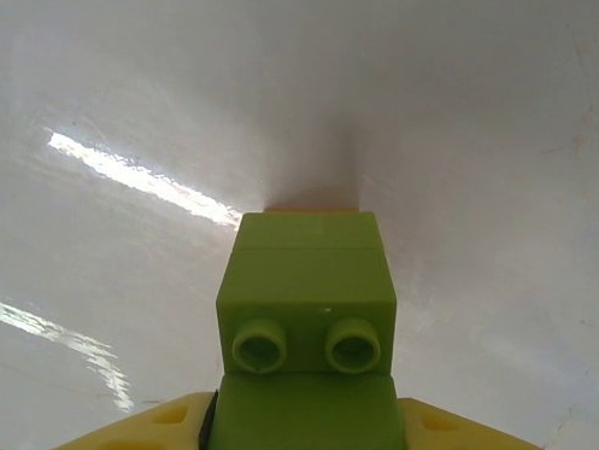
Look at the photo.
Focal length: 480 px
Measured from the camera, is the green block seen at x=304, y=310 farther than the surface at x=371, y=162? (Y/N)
N
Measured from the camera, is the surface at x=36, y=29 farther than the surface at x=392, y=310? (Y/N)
Y
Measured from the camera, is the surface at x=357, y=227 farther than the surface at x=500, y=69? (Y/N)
N
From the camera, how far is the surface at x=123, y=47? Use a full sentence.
The z-distance from the camera to the surface at x=123, y=47 is 5.4 inches.
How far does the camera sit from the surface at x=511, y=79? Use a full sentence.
Relative to the camera, the surface at x=511, y=79 sits at a depth of 5.4 inches.
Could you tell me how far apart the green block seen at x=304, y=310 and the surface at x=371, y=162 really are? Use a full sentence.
A straight line from the green block seen at x=304, y=310 to the surface at x=371, y=162 would be 3.0 inches long.
